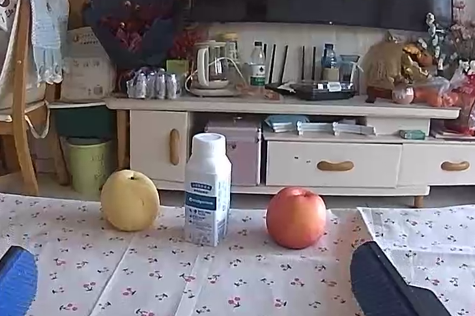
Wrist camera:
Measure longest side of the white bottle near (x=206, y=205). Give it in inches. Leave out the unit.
5.5
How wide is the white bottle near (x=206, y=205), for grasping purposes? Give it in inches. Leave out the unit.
2.1
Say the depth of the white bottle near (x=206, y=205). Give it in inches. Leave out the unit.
18.9
